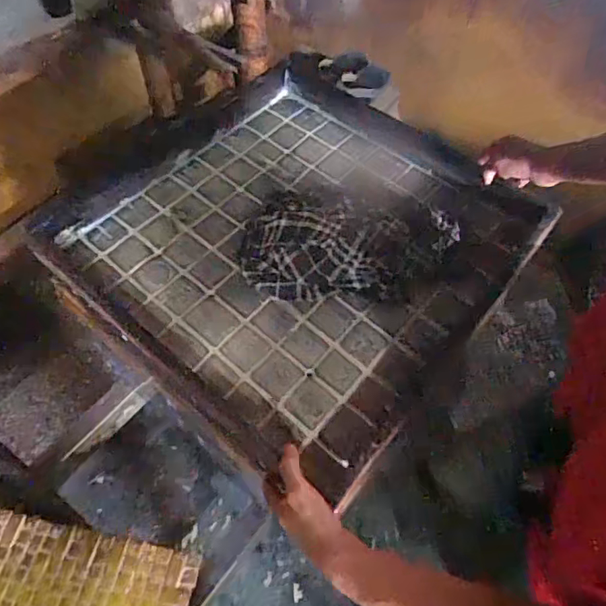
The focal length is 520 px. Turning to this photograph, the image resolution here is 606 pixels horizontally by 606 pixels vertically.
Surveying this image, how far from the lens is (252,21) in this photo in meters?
1.33

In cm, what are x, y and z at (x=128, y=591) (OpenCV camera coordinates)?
(-19.9, 32.8, 61.2)

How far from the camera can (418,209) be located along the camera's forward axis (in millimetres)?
825

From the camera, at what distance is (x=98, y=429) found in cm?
104.0

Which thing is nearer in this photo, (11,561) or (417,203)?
(11,561)

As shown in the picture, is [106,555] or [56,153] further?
[56,153]

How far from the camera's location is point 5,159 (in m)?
1.53

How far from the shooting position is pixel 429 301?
747 mm

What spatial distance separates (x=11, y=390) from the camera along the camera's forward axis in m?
1.48

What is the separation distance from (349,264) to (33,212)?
1.33 metres

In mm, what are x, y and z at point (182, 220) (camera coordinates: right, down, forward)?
(-193, -133, 828)

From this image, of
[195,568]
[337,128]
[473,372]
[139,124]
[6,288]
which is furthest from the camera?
[139,124]

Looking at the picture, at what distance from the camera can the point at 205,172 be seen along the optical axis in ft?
2.93

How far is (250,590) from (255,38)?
1386mm

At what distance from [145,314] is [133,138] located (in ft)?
4.05

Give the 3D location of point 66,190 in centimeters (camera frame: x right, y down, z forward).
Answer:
(-81.4, -38.9, 177.5)

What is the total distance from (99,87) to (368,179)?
105.4 cm

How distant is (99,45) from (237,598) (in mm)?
1451

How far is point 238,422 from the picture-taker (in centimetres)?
66.4

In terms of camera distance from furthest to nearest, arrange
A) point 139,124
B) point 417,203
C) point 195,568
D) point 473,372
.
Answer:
point 139,124
point 417,203
point 473,372
point 195,568

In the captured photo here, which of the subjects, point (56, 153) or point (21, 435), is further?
point (56, 153)

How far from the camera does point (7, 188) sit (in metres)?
1.57

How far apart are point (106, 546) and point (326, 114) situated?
2.597ft
